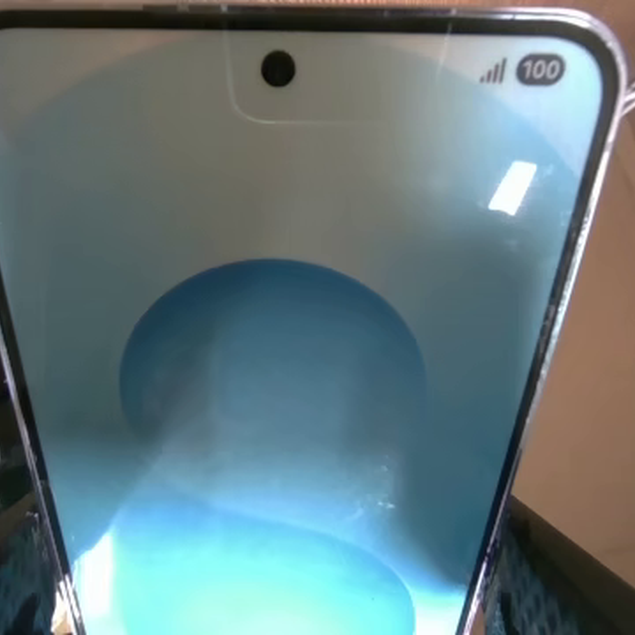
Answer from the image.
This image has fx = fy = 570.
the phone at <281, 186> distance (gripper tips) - 5.8 cm
